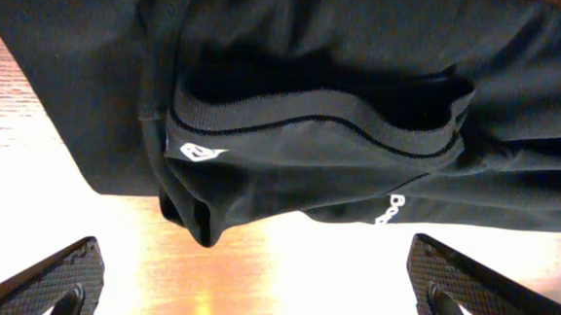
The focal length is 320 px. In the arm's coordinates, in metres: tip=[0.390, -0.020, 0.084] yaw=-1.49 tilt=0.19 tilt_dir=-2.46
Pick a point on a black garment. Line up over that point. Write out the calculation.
Black garment: at (366, 80)
Going straight down, the gripper lands at: (243, 147)
Error right in the image: about 0.064 m
Error up in the image: about 0.016 m
Image right, in the arm's axes = (cos(yaw), sin(yaw)) = (cos(-1.49), sin(-1.49)) = (0.081, -0.997)
Image up, in the arm's axes = (-sin(yaw), cos(yaw)) = (0.997, 0.081)
Move = error right * image right + error up * image up = 0.064 * (0.081, -0.997) + 0.016 * (0.997, 0.081) = (0.021, -0.063) m
New position = tip + move = (0.390, -0.020) + (0.021, -0.063) = (0.411, -0.083) m
Distance to move = sqrt(0.021^2 + (-0.063)^2) = 0.066 m
Lined up before the move (within 0.02 m)? 0.066 >= 0.02, so no
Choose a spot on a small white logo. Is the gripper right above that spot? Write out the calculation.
Small white logo: at (200, 154)
Going straight down, the gripper lands at: (243, 147)
Error right in the image: about -0.020 m
Error up in the image: about -0.008 m
Image right, in the arm's axes = (cos(yaw), sin(yaw)) = (cos(-1.49), sin(-1.49)) = (0.081, -0.997)
Image up, in the arm's axes = (-sin(yaw), cos(yaw)) = (0.997, 0.081)
Move = error right * image right + error up * image up = -0.020 * (0.081, -0.997) + (-0.008) * (0.997, 0.081) = (-0.010, 0.019) m
New position = tip + move = (0.390, -0.020) + (-0.010, 0.019) = (0.380, -0.001) m
Distance to move = sqrt((-0.010)^2 + 0.019^2) = 0.021 m
Lined up (within 0.02 m)? 0.021 >= 0.02, so no
